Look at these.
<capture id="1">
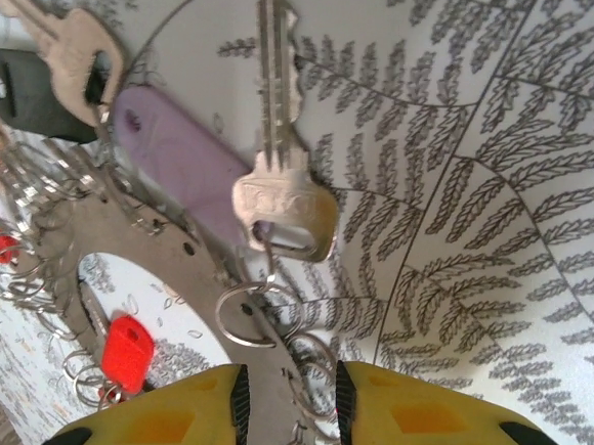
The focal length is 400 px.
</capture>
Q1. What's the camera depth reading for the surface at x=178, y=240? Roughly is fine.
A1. about 116 mm

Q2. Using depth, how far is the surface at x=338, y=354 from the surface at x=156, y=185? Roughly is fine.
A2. about 67 mm

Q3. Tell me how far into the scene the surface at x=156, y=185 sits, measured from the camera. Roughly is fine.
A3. about 109 mm

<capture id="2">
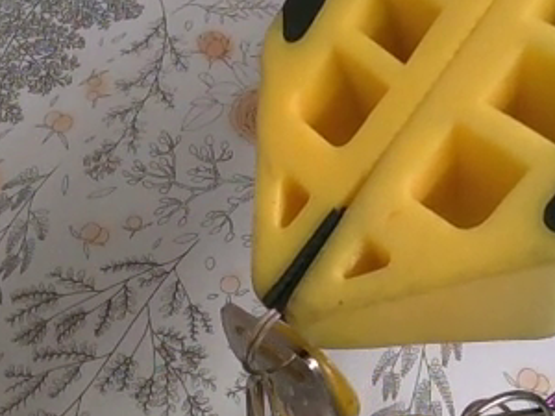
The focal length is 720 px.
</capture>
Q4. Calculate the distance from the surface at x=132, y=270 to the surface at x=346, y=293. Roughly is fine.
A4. about 244 mm

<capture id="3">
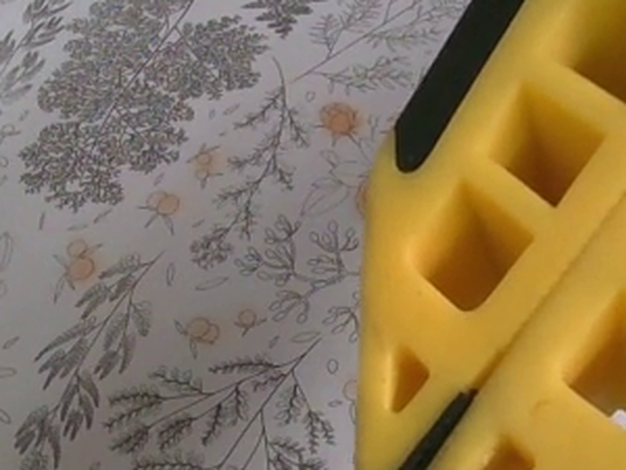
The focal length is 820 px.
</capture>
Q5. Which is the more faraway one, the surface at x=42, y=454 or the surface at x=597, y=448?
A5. the surface at x=42, y=454

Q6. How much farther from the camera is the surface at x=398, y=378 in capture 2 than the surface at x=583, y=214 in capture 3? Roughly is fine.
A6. 226 mm

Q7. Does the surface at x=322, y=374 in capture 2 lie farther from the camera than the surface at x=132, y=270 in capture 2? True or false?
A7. false

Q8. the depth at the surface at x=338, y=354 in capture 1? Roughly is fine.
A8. about 105 mm

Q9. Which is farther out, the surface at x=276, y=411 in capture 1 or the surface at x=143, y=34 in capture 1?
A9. the surface at x=276, y=411 in capture 1

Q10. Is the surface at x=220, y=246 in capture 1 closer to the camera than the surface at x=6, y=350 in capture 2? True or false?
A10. true

